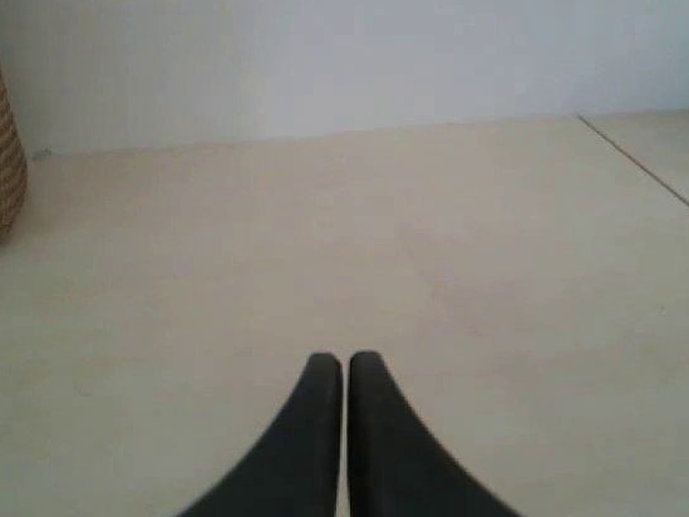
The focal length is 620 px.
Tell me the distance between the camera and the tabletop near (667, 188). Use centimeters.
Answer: ~55.2 cm.
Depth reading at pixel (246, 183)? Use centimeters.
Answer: ~58.2 cm.
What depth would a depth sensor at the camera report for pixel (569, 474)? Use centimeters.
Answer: ~31.4 cm.
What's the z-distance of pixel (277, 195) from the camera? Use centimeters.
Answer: ~56.2 cm.
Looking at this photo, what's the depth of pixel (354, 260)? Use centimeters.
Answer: ~47.3 cm.
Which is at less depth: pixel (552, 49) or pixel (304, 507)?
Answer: Pixel (304, 507).
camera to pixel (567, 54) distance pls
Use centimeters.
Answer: ~64.1 cm.
